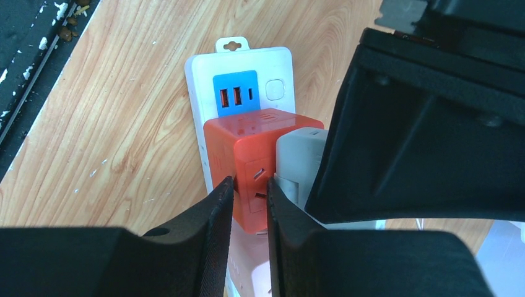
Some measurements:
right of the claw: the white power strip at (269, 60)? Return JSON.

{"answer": true}

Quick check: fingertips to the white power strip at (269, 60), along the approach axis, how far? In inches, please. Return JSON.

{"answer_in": 3.5}

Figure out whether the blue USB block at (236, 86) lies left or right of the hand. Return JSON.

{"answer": "left"}

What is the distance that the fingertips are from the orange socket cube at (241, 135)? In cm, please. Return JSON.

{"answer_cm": 2.7}

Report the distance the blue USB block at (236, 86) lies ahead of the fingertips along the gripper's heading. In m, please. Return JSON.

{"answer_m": 0.070}

